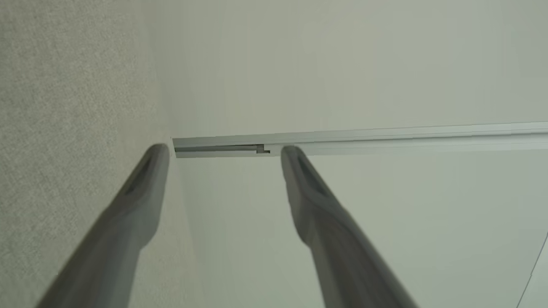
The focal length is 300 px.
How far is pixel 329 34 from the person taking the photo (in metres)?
0.64

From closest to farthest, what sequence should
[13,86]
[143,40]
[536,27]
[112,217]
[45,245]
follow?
[112,217] → [13,86] → [45,245] → [143,40] → [536,27]

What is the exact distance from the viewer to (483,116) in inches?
29.02

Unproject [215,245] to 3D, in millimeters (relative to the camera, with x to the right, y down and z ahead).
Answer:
(-180, 282, 935)

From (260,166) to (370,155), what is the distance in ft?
0.90

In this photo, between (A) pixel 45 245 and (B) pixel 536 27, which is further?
(B) pixel 536 27

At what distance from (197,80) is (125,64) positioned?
1.381 feet

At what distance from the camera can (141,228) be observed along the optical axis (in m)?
0.07

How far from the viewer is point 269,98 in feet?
2.33

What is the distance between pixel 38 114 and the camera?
15.7 centimetres

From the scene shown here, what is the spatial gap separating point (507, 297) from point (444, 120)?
646 millimetres

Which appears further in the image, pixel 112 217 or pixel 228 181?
pixel 228 181

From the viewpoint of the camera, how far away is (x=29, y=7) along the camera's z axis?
0.490 feet

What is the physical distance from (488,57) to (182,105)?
0.68 m

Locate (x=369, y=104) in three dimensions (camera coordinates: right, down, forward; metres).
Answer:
(0.218, -0.115, 0.726)

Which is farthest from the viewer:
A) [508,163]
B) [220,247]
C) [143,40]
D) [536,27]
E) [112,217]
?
[220,247]

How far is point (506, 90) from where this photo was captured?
0.71m

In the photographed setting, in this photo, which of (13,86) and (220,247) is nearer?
(13,86)

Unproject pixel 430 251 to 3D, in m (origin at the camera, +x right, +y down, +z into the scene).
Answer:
(0.435, 0.273, 0.921)

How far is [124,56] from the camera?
266mm

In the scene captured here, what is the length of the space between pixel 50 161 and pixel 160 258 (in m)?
0.20

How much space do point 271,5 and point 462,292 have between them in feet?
3.26

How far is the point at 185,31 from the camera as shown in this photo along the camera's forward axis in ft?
2.05
